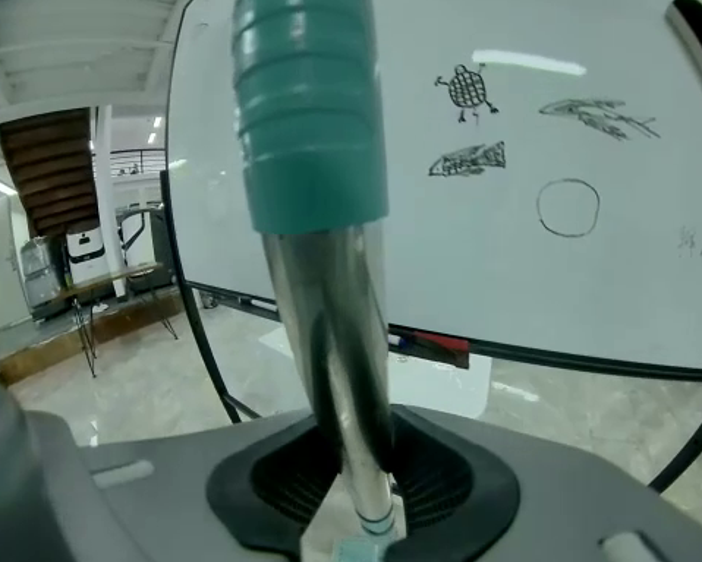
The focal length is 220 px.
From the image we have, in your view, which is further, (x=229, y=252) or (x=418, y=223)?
(x=229, y=252)

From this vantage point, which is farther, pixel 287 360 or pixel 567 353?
pixel 287 360

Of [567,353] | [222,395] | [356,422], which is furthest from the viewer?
[222,395]

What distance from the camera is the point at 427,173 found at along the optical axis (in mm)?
197

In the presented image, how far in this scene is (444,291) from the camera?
219 mm

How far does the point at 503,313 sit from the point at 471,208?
0.362ft

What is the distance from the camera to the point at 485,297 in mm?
198

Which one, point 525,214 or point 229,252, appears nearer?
point 525,214

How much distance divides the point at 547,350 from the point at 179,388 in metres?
1.92

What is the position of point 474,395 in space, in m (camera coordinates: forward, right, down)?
(0.508, 0.336, 0.317)

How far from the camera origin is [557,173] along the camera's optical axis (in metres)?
0.14

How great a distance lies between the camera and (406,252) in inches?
9.04

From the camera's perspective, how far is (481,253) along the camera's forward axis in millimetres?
191

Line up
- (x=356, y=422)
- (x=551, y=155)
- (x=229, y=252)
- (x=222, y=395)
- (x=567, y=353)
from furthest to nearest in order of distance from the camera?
1. (x=222, y=395)
2. (x=229, y=252)
3. (x=567, y=353)
4. (x=551, y=155)
5. (x=356, y=422)

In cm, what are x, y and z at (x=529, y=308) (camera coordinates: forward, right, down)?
(17.7, 17.5, 2.5)

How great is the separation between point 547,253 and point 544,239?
0.01 m

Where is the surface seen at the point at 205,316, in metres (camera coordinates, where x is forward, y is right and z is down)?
(2.343, -1.704, 0.401)

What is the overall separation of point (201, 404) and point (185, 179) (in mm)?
1351

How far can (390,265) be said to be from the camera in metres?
0.24

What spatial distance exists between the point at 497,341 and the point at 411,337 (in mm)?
95

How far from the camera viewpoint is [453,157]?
7.09 inches

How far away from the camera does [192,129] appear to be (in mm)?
376

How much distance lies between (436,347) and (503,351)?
7.5cm
